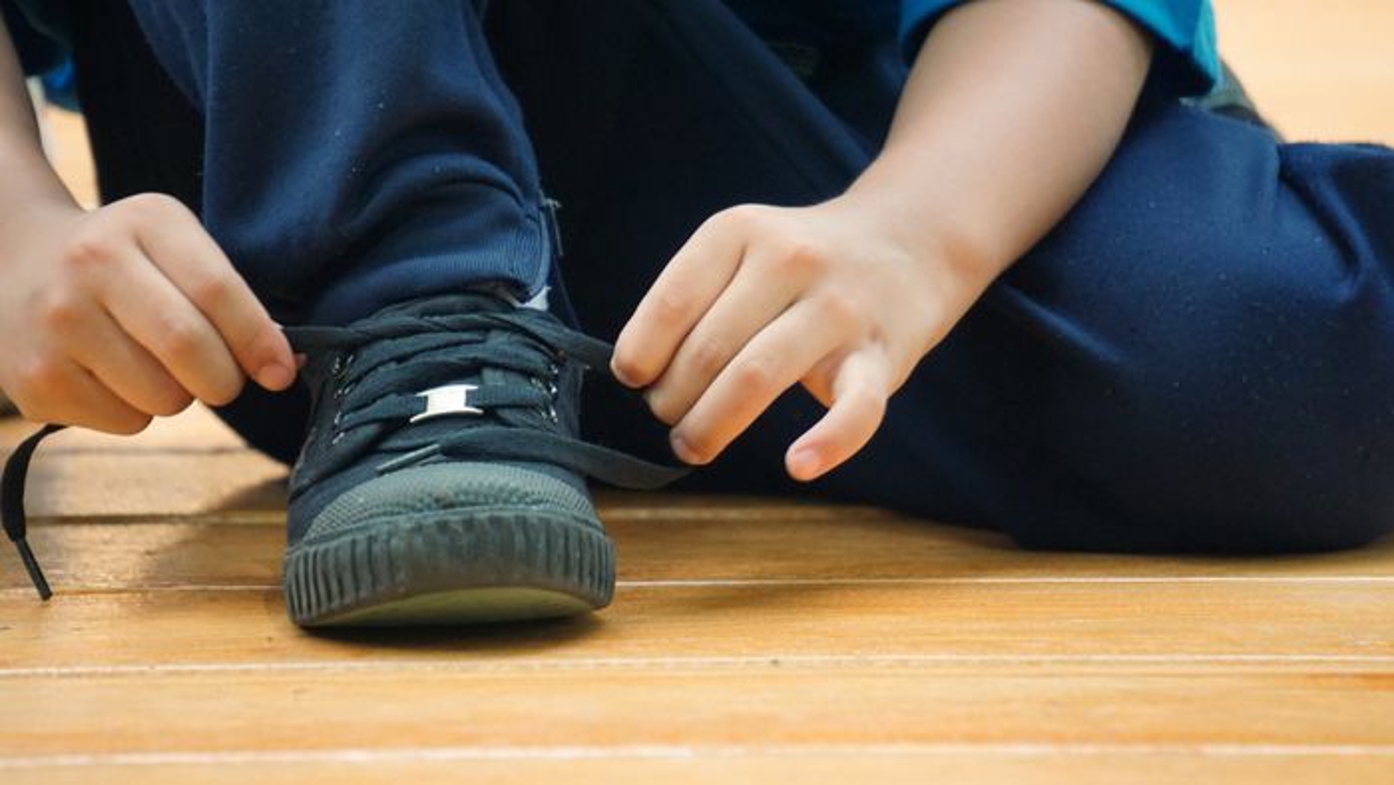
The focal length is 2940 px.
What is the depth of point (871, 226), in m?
0.792
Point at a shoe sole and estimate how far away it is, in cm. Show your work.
Position in the image: (451, 572)
Edges: (283, 580), (614, 560)
Span in the image = sqrt((614 - 283)^2 + (580 - 560)^2) = 332 px
Actual span: about 8.0 cm
Distance from the camera = focal length * actual span / span in the image = 2940 * 8.0 / 332 = 70.8 cm
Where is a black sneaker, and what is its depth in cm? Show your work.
Position in the image: (451, 469)
Edges: (327, 624), (562, 325)
Span in the image = sqrt((562 - 327)^2 + (624 - 325)^2) = 380 px
Actual span: about 9.5 cm
Distance from the camera = focal length * actual span / span in the image = 2940 * 9.5 / 380 = 73.5 cm
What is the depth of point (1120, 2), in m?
0.860
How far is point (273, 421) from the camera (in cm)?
94.5
